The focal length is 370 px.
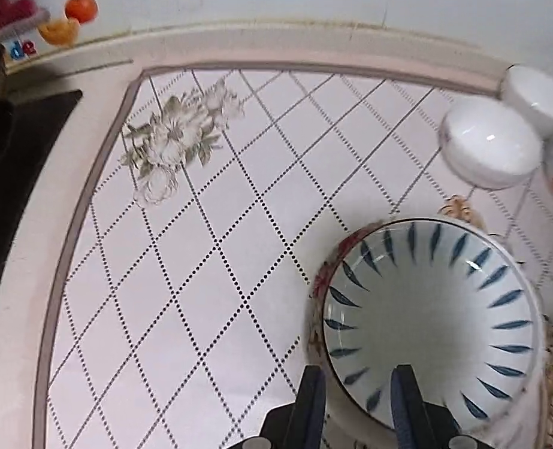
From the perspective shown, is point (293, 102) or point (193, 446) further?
point (293, 102)

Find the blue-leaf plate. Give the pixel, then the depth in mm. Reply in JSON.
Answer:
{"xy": [431, 316], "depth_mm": 279}

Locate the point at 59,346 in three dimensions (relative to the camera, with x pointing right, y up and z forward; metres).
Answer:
(-0.232, -0.112, 0.318)

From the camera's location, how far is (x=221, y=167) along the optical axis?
40.3 centimetres

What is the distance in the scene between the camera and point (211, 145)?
1.383 feet

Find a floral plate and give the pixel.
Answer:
(320, 287)

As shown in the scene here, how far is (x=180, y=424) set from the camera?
0.275 m

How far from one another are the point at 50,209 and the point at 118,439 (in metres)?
0.284

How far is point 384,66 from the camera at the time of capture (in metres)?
0.476

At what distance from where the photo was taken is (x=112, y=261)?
35.9 cm

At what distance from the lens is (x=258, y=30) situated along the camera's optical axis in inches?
19.31

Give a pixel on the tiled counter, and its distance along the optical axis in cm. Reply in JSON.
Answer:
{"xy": [173, 293], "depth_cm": 33.5}

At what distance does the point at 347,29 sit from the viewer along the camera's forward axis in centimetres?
46.8

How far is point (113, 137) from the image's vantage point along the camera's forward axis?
449mm

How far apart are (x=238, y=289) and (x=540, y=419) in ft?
1.027

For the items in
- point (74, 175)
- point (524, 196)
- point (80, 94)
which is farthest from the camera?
point (80, 94)

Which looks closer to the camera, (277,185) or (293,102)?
(277,185)

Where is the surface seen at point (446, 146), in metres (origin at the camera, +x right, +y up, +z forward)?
(0.186, 0.093, 0.379)

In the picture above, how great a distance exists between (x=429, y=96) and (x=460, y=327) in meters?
0.319

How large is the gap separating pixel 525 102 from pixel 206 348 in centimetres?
45.5
